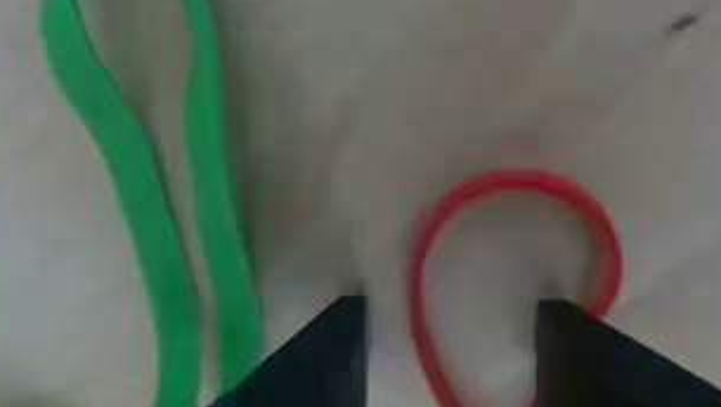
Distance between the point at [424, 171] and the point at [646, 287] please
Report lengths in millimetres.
35 millimeters
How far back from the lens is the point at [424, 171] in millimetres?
98 millimeters.
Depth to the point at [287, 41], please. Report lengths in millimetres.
92 millimeters from the camera.
